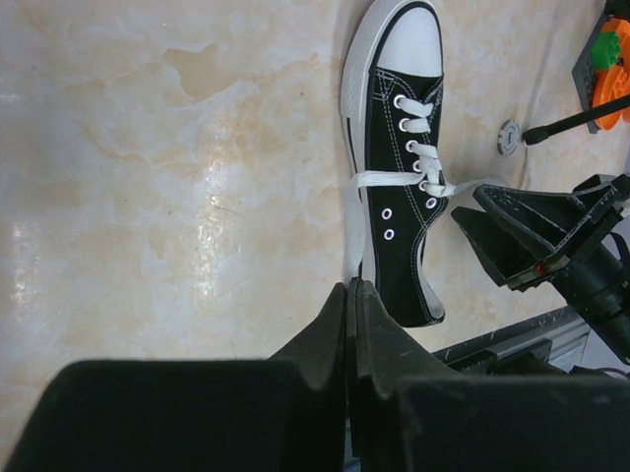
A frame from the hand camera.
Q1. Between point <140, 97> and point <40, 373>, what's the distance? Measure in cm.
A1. Best guess: 15.6 centimetres.

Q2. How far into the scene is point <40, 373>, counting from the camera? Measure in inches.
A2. Roughly 9.4 inches from the viewpoint.

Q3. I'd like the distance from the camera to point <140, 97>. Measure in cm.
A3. It's 23.1 centimetres away.

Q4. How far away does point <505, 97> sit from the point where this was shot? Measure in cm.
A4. I'd say 43.2 centimetres.

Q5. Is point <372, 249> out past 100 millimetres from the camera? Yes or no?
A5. yes

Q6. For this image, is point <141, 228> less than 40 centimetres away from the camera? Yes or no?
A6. yes

